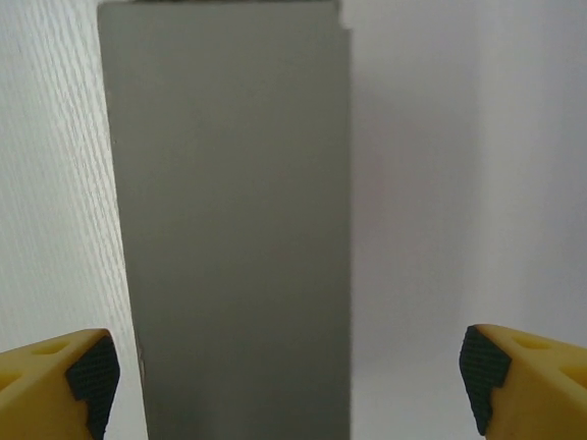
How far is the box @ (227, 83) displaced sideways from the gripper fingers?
Probably 1.1 centimetres left.
